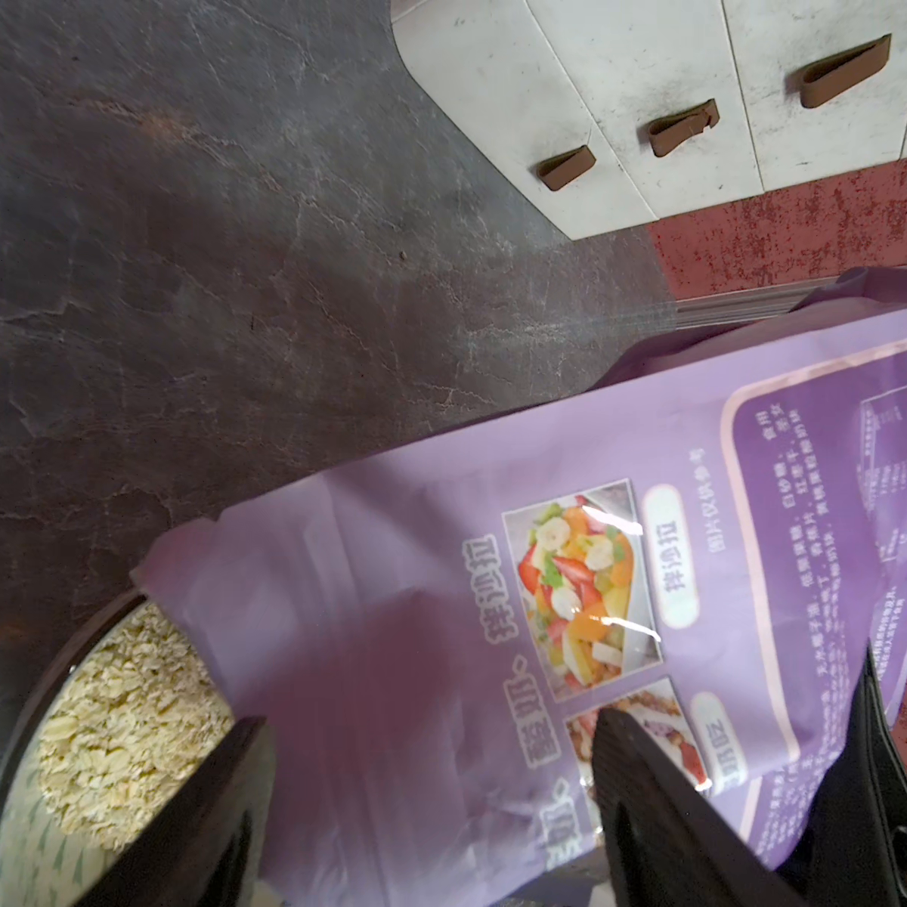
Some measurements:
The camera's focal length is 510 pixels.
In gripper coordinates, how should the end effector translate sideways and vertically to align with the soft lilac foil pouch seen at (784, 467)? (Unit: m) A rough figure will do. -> right by 0.08 m, up by 0.03 m
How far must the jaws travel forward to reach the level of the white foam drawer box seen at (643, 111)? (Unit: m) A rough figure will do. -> 0.30 m
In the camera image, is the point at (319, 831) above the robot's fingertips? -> no
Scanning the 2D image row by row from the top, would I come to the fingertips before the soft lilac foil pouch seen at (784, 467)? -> no
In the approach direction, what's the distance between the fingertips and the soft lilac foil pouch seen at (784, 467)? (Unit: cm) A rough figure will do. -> 4 cm
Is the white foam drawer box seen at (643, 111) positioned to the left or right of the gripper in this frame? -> right
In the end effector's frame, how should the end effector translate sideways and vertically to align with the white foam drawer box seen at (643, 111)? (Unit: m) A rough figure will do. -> right by 0.13 m, up by 0.12 m
